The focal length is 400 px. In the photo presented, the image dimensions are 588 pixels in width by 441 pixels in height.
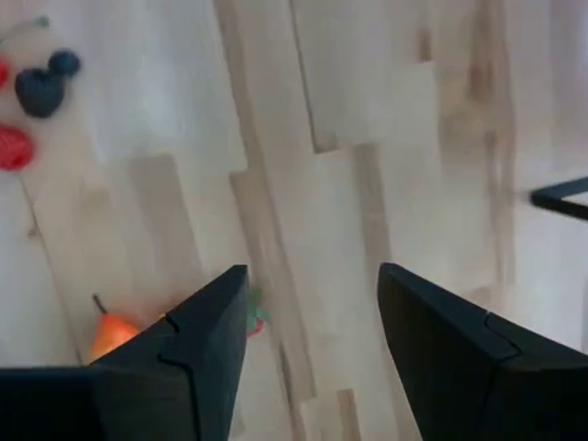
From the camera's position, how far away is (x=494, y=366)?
0.206 feet

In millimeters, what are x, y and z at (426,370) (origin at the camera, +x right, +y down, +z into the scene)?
(28, 31, 84)

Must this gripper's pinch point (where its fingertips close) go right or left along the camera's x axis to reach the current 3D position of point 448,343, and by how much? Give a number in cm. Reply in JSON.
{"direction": "right", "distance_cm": 2.1}

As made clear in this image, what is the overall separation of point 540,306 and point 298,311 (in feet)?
0.679

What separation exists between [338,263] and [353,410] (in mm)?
129

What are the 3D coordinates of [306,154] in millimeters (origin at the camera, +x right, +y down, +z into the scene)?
(8, -43, 261)

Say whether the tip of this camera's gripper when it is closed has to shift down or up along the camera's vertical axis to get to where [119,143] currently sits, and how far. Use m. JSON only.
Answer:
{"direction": "up", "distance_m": 0.064}

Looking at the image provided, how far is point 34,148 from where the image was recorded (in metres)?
0.225

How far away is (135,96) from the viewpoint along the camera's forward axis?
230mm

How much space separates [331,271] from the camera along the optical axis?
286 millimetres

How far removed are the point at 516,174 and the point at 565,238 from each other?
0.075 meters

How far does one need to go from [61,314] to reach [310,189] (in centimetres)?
18.0

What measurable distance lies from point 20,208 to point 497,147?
0.317 meters

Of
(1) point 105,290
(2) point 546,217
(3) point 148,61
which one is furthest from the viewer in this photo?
(2) point 546,217

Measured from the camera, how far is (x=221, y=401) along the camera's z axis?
0.077 metres

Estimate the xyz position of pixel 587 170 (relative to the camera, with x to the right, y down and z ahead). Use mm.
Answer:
(225, -38, 309)

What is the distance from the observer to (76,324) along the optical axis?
256mm

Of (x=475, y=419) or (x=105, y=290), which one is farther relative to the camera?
(x=105, y=290)

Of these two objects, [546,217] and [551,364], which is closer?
[551,364]

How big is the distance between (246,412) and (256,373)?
3.5 cm

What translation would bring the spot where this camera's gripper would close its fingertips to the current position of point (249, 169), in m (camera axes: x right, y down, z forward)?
(-0.037, -0.051, 0.146)

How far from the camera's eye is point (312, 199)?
27.0cm

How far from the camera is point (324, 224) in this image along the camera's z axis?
0.276 m

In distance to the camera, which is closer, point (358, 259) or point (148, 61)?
point (148, 61)

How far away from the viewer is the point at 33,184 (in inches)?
9.06

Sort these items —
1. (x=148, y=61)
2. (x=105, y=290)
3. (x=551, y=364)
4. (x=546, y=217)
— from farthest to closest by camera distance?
(x=546, y=217) → (x=105, y=290) → (x=148, y=61) → (x=551, y=364)

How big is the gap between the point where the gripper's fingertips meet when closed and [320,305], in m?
0.187
